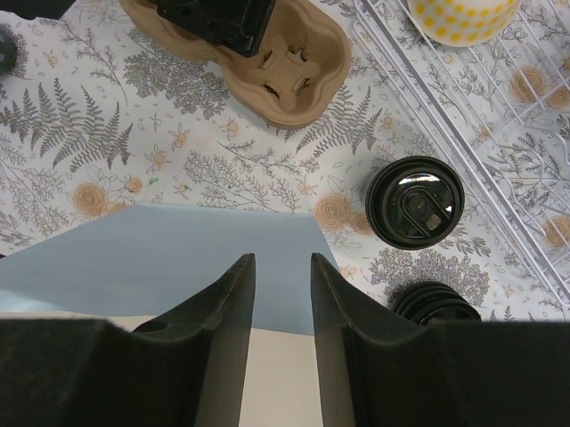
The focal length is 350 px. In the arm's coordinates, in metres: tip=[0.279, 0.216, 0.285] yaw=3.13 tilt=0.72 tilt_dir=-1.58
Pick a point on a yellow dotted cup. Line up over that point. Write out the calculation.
Yellow dotted cup: at (456, 22)
Where the gripper would land: (285, 199)
Error right in the picture: about 0.168 m
Error up in the picture: about 0.181 m
Picture right, in the arm's axes = (cos(yaw), sin(yaw)) = (cos(3.13), sin(3.13)) = (-1.000, 0.012)
Picture up, in the arm's axes = (-sin(yaw), cos(yaw)) = (-0.012, -1.000)
Move = error right * picture right + error up * picture up = 0.168 * (-1.000, 0.012) + 0.181 * (-0.012, -1.000) = (-0.170, -0.179) m
Target = tip + move = (0.279, 0.216) + (-0.170, -0.179) = (0.109, 0.037) m
Length of the move = sqrt((-0.170)^2 + (-0.179)^2) = 0.247 m
Lined up before the move (within 0.02 m)? 0.247 >= 0.02, so no
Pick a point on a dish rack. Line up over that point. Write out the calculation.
Dish rack: at (509, 151)
Where the gripper would land: (285, 199)
Error right in the picture: about 0.265 m
Error up in the picture: about 0.058 m
Picture right, in the arm's axes = (cos(yaw), sin(yaw)) = (cos(3.13), sin(3.13)) = (-1.000, 0.012)
Picture up, in the arm's axes = (-sin(yaw), cos(yaw)) = (-0.012, -1.000)
Move = error right * picture right + error up * picture up = 0.265 * (-1.000, 0.012) + 0.058 * (-0.012, -1.000) = (-0.266, -0.055) m
Target = tip + move = (0.279, 0.216) + (-0.266, -0.055) = (0.013, 0.161) m
Length of the move = sqrt((-0.266)^2 + (-0.055)^2) = 0.272 m
Lined up before the move (within 0.02 m)? 0.272 >= 0.02, so no
